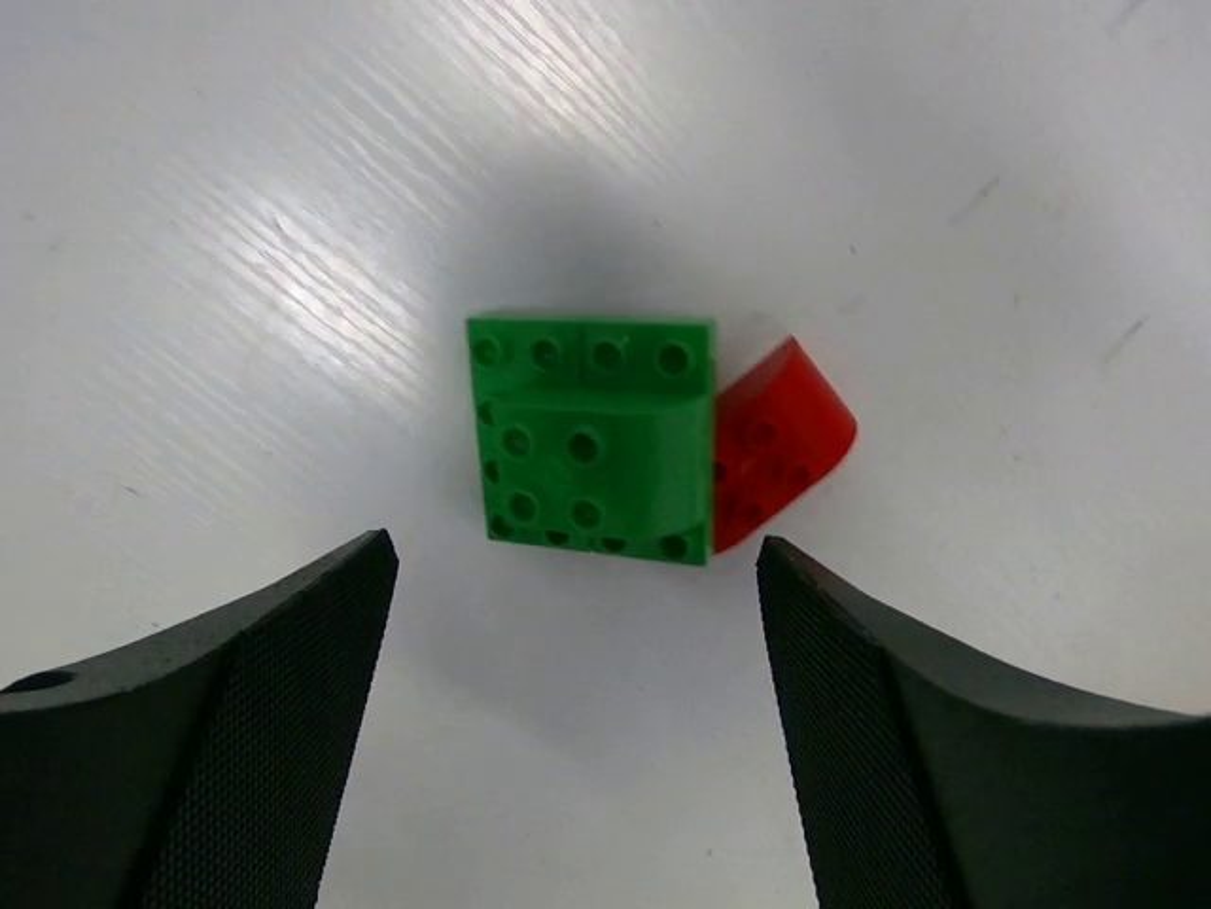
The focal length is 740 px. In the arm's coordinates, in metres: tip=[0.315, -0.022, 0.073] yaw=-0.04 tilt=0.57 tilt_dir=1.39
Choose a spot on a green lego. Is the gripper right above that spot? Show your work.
Green lego: at (595, 408)
Spot straight below the gripper: (569, 499)
Error right in the picture ≈ 0.006 m
Error up in the picture ≈ 0.023 m
Picture right, in the arm's axes = (cos(yaw), sin(yaw)) = (cos(-0.04), sin(-0.04)) = (0.999, -0.040)
Picture up, in the arm's axes = (-sin(yaw), cos(yaw)) = (0.040, 0.999)
Move = error right × picture right + error up × picture up = 0.006 × (0.999, -0.040) + 0.023 × (0.040, 0.999) = (0.007, 0.023) m
Target = tip + move = (0.315, -0.022) + (0.007, 0.023) = (0.322, 0.001) m
Length of the move = √(0.007² + 0.023²) = 0.024 m
Lined up (within 0.02 m)? 0.024 ≥ 0.02, so no
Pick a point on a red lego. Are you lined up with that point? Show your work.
Red lego: at (784, 427)
Spot straight below the gripper: (569, 499)
Error right in the picture ≈ 0.054 m
Error up in the picture ≈ 0.014 m
Picture right, in the arm's axes = (cos(yaw), sin(yaw)) = (cos(-0.04), sin(-0.04)) = (0.999, -0.040)
Picture up, in the arm's axes = (-sin(yaw), cos(yaw)) = (0.040, 0.999)
Move = error right × picture right + error up × picture up = 0.054 × (0.999, -0.040) + 0.014 × (0.040, 0.999) = (0.055, 0.012) m
Target = tip + move = (0.315, -0.022) + (0.055, 0.012) = (0.370, -0.010) m
Length of the move = √(0.055² + 0.012²) = 0.056 m
Lined up (within 0.02 m)? 0.056 ≥ 0.02, so no
